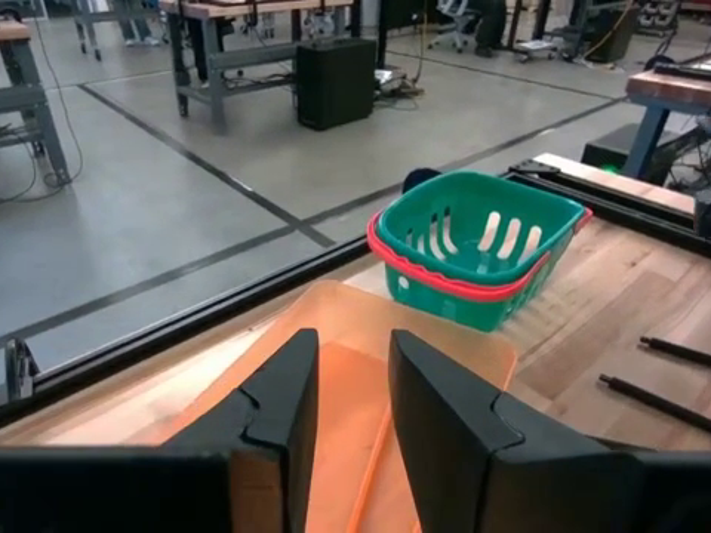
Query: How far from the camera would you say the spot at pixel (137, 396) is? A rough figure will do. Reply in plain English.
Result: Looks like 41 centimeters.
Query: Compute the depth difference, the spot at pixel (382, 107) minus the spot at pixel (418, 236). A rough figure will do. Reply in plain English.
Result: Depth difference is 358 centimeters.
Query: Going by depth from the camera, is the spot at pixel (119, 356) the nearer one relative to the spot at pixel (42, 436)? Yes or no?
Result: no
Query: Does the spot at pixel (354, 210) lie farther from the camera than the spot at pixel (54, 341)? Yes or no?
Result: yes
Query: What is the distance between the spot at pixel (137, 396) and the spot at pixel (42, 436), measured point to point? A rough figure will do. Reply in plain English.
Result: They're about 8 centimeters apart.
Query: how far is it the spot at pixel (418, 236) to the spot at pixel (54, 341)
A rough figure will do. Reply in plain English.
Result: I'd say 163 centimeters.
